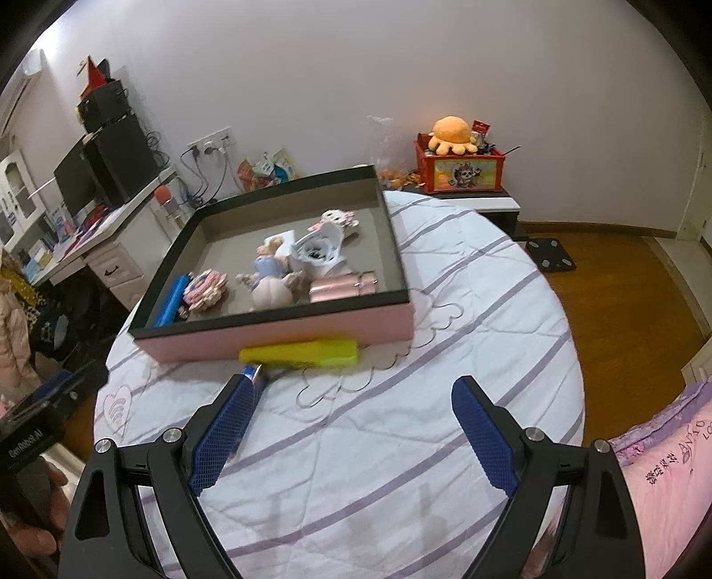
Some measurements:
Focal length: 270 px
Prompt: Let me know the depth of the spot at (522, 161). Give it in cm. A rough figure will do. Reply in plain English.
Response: From the viewpoint of this photo, the spot at (522, 161) is 100 centimetres away.

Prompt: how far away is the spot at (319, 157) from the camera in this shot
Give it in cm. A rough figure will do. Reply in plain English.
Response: The spot at (319, 157) sits 107 centimetres from the camera.

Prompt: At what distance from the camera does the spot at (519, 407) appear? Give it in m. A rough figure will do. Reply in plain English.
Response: The camera sees the spot at (519, 407) at a depth of 0.16 metres.

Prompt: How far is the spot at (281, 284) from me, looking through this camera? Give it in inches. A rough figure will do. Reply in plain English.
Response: In camera coordinates, the spot at (281, 284) has a depth of 9 inches.

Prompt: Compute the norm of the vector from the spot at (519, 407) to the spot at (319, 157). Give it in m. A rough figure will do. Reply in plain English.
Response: The spot at (319, 157) lies at a distance from the spot at (519, 407) of about 1.18 metres.

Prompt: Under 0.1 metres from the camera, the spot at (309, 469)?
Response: no

